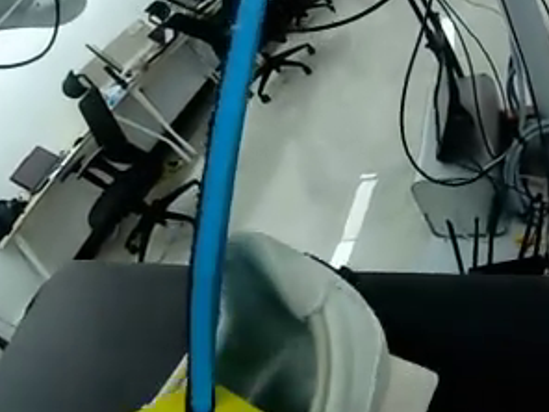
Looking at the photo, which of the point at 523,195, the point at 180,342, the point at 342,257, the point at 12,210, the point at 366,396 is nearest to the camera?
the point at 366,396

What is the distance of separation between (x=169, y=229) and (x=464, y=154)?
6.169ft

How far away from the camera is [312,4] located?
3621mm

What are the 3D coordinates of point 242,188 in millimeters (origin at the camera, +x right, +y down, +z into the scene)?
(-178, -98, 2171)

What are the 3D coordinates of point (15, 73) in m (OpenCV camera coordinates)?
(-2.038, -1.173, 2.570)

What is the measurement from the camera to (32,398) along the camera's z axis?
1.323 feet

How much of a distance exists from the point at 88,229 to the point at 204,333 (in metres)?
3.151

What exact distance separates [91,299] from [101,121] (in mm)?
1759

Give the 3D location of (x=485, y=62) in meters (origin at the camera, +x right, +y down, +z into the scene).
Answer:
(1.039, -0.701, 1.599)

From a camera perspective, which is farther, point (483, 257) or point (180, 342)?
point (483, 257)

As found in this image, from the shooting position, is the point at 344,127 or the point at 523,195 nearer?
the point at 523,195

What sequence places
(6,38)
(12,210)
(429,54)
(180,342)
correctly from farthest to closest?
(6,38) > (12,210) > (429,54) > (180,342)

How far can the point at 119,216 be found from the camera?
6.760ft

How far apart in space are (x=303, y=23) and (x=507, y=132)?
3138mm

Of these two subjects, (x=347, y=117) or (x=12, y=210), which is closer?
(x=347, y=117)

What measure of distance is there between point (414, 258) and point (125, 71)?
2.908 meters

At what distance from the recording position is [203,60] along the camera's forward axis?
384.7cm

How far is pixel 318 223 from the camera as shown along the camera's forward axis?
1.568m

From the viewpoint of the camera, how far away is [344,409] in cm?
11.9

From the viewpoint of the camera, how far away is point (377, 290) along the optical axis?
9.34 inches

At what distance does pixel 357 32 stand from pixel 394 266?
2199mm

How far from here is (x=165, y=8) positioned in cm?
234.0

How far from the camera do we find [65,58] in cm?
288.7
